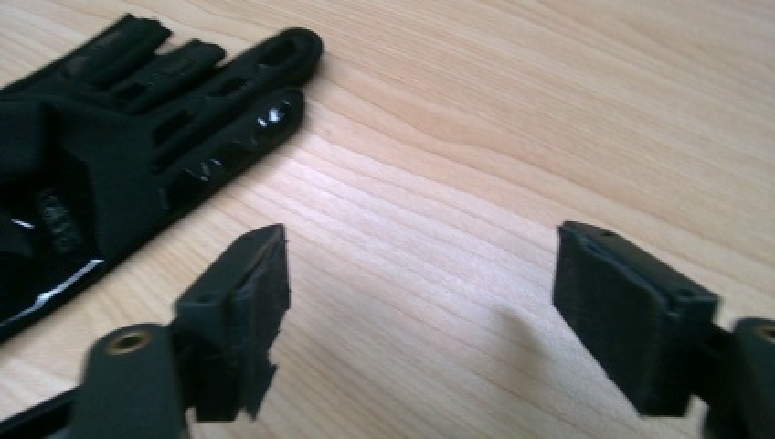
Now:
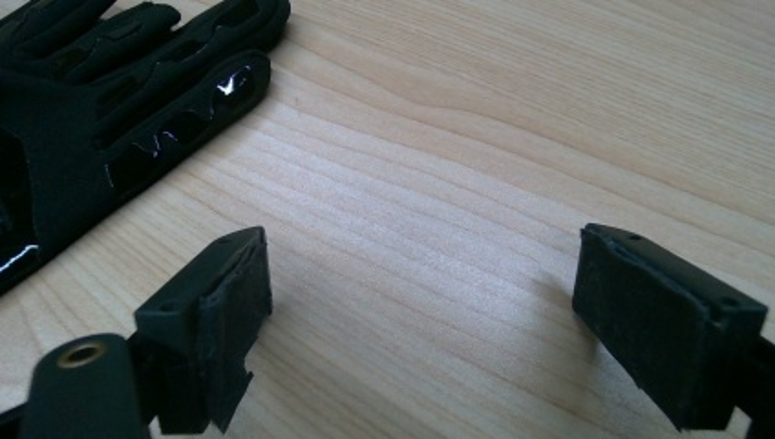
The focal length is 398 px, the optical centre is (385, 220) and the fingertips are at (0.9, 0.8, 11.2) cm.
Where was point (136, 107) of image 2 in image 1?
[187, 136]
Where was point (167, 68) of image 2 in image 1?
[215, 102]
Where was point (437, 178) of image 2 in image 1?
[455, 208]
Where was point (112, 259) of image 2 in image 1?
[164, 272]
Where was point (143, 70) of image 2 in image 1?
[194, 103]
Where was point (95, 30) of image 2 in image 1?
[152, 65]
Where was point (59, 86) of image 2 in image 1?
[120, 117]
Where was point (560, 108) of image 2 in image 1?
[567, 147]
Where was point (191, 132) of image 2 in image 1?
[234, 160]
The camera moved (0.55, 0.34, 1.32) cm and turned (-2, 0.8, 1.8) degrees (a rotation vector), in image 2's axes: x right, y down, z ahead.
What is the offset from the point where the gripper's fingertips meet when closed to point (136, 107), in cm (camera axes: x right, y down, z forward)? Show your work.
In image 1: (187, 136)
Lens distortion: small
Corrected for the turn = (187, 136) rotated by (2, -0.8, -1.8) degrees = (176, 127)
Shift in x = 176 - 136 = 40 px
Pixels from centre = 176 - 385 = -209 px
Depth = (focal length * move right - pixels from centre * move ahead) / shift = (398 * 0.55 - (-209) * 1.32) / 40 = (218.9 - (-275.88)) / 40 = 494.78 / 40 = 12.4 cm
Right of the camera ≈ -7.9 cm
Down from the camera ≈ -3.6 cm
Offset = (right, down, depth) - fingertips = (-7.9, -3.6, 12.4) - (0.9, 0.8, 11.2) = (-8.8, -4.4, 1.2) cm
If I closed now, would that point be between the fingertips? no
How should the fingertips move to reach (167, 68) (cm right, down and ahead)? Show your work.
In image 1: (215, 102)
Lens distortion: small
Corrected for the turn = (215, 102) rotated by (2, -0.8, -1.8) degrees = (203, 92)
Shift in x = 203 - 167 = 36 px
Pixels from centre = 203 - 385 = -182 px
Depth = (focal length * move right - pixels from centre * move ahead) / shift = (398 * 0.55 - (-182) * 1.32) / 36 = (218.9 - (-240.24)) / 36 = 459.14 / 36 = 12.8 cm
Right of the camera = (x - centre x) * depth / focal length = (167 - 385) * 12.8 / 398 = -7.0 cm
Down from the camera = (y - centre y) * depth / focal length = (68 - 220) * 12.8 / 398 = -4.9 cm
Offset = (right, down, depth) - fingertips = (-7.0, -4.9, 12.8) - (0.9, 0.8, 11.2) = (-7.9, -5.7, 1.6) cm
If I closed now, would that point be between the fingertips? no
